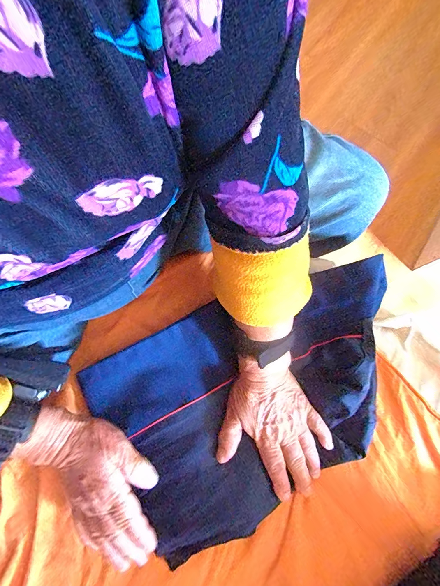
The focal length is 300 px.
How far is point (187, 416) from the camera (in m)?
0.34
